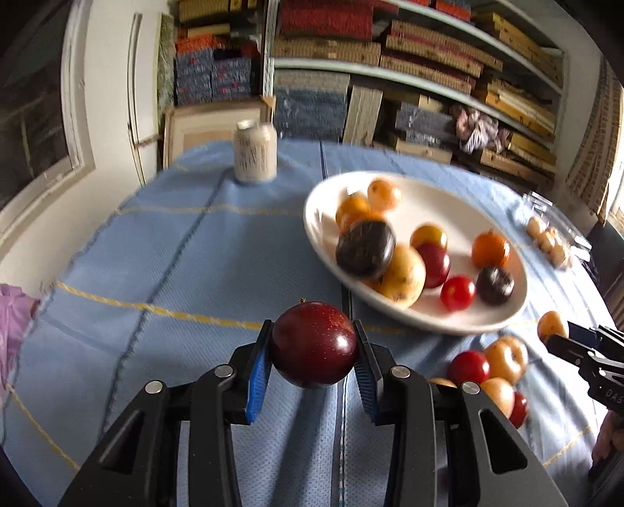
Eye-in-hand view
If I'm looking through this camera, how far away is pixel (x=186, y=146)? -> 1.086 m.
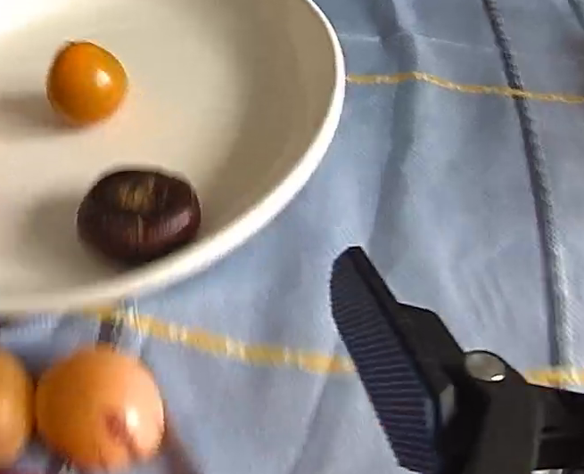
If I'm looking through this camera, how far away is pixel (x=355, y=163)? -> 0.243 m.
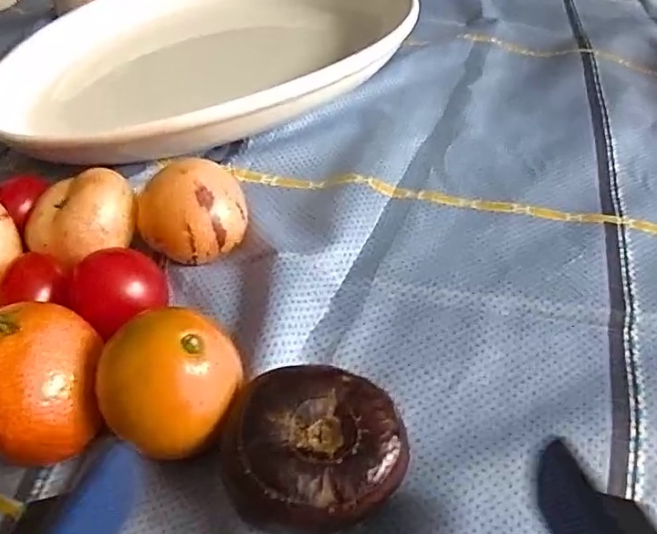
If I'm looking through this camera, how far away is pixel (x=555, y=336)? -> 0.159 m.
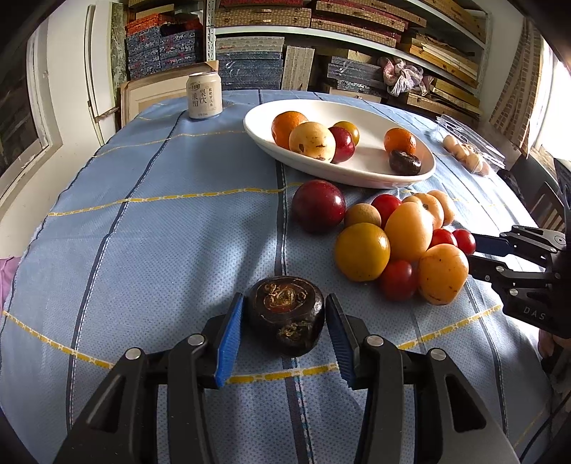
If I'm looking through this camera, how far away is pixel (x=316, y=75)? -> 1.104 m.
